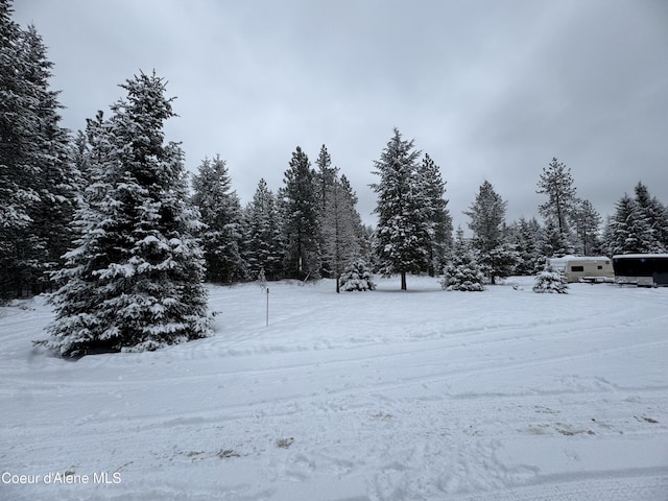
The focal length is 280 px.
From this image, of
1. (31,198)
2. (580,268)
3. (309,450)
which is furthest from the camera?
(580,268)

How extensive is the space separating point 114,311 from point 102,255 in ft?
5.00

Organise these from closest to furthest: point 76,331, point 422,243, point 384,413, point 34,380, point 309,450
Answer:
point 309,450 < point 384,413 < point 34,380 < point 76,331 < point 422,243

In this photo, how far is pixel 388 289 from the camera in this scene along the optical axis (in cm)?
2364

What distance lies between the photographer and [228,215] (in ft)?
80.1

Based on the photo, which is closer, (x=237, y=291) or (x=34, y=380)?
(x=34, y=380)

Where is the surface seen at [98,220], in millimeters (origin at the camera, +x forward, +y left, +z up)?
(7102, 6067, 767)

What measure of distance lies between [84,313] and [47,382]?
6.52 ft

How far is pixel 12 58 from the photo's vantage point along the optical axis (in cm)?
1121

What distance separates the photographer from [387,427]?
10.5 feet

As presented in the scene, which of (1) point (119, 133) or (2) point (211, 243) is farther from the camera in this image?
(2) point (211, 243)

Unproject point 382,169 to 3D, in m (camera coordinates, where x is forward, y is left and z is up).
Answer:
(22.62, -3.99, 6.64)

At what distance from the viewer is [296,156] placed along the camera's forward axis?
90.2 feet

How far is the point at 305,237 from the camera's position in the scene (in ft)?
89.4

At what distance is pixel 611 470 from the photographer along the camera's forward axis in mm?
2416

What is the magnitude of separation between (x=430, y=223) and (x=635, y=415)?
19.1 m

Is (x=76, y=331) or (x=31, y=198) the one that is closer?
(x=76, y=331)

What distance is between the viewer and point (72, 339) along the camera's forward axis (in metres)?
6.46

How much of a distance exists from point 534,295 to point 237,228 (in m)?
23.8

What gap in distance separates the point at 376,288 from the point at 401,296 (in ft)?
21.2

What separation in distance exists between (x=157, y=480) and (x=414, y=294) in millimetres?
17991

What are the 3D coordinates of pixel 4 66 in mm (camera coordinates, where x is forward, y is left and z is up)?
(10969, 13111, 7335)

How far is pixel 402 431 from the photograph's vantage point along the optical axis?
10.2 ft
